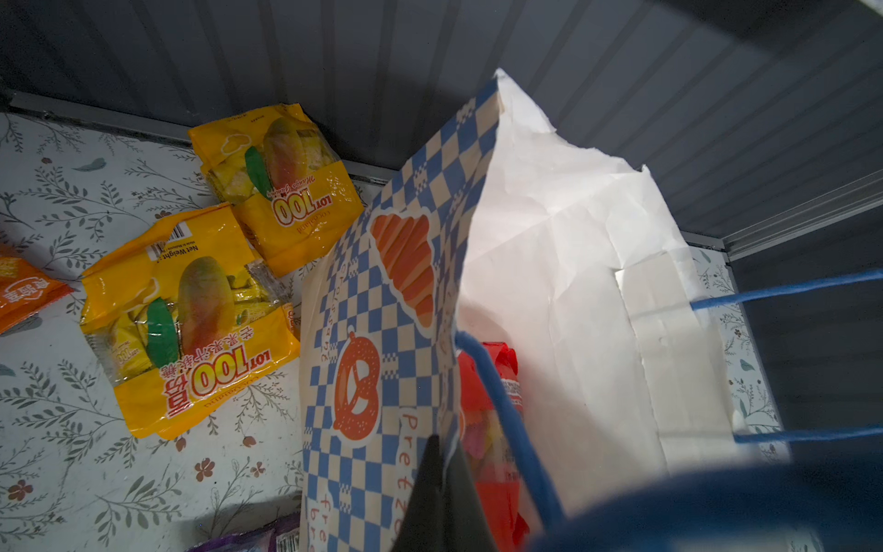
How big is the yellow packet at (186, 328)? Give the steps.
Physical size ≈ 16.3 cm
Edges: (132, 241), (229, 397)
Size in the image = √((229 - 132)² + (397 - 241)²) = 184 px
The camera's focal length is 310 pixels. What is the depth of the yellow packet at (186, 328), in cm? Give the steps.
Depth = focal length × physical size / size in the image = 310 × 16.3 / 184 = 27.5 cm
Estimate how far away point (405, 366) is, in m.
0.128
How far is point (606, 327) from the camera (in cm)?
25.2
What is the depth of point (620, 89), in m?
0.358
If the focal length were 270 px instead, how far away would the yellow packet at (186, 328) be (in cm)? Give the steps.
Depth = focal length × physical size / size in the image = 270 × 16.3 / 184 = 23.9 cm
